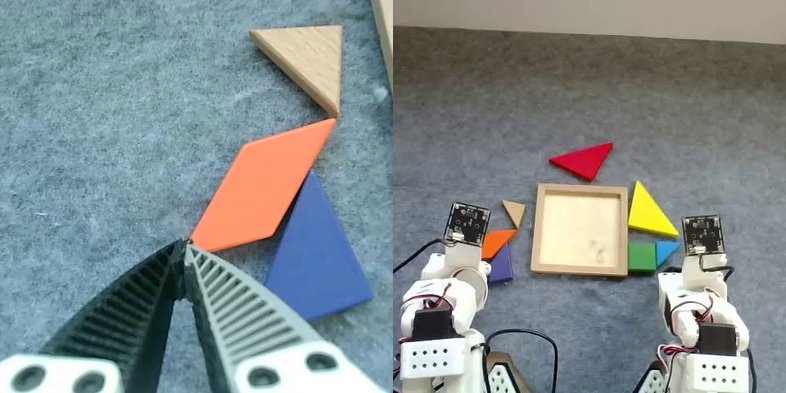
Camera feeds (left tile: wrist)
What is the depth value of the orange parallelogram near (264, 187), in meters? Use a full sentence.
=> The estimated depth of the orange parallelogram near (264, 187) from the camera is 0.131 m.
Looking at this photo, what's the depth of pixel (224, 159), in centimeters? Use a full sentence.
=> The depth of pixel (224, 159) is 14.6 cm.
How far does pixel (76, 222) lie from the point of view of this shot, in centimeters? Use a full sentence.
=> Along the camera's viewing axis, pixel (76, 222) is 15.5 cm out.
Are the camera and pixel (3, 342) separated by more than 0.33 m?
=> nope
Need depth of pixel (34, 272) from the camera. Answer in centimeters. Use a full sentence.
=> The estimated depth of pixel (34, 272) from the camera is 15.6 cm.
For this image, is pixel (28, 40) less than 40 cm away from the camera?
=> yep
